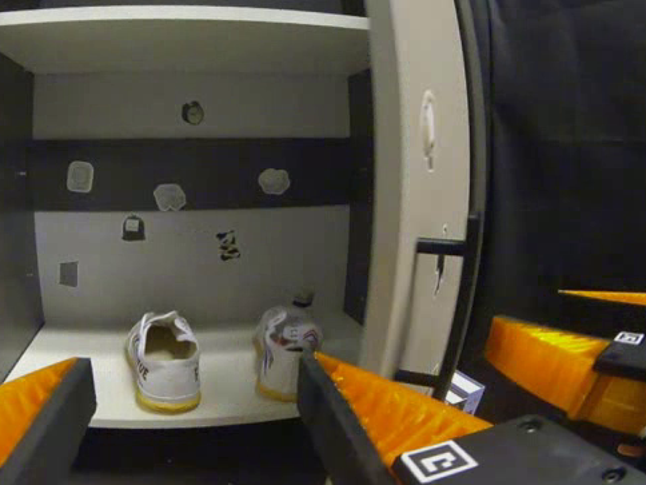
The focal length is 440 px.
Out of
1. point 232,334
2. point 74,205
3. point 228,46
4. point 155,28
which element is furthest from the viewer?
point 232,334

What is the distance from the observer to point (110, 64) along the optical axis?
464mm

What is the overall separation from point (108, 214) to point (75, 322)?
8.20 inches

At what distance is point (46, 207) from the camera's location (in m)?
0.520

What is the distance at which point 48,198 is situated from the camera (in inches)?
20.42

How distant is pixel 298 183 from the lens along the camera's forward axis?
0.657 metres

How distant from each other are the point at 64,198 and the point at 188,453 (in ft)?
1.539

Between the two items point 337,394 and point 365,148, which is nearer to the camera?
point 337,394

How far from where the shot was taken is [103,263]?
575 mm

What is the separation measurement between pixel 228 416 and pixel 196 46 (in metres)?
0.464

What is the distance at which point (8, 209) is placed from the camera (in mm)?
408

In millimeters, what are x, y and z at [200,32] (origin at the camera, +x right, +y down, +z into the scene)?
(-116, -243, 374)

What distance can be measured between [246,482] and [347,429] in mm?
505

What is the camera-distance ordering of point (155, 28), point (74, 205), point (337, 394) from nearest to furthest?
point (337, 394)
point (155, 28)
point (74, 205)

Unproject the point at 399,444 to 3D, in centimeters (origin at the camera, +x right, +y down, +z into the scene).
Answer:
(2.4, 6.0, 10.1)

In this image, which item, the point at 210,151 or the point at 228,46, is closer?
the point at 228,46

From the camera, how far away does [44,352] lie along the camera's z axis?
46.5 centimetres

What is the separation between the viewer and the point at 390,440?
0.103m

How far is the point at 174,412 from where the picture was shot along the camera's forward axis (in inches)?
15.75

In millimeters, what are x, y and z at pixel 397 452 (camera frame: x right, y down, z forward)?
(23, 61, 97)

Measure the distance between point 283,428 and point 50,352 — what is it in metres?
0.375

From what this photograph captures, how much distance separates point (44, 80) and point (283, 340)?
517mm
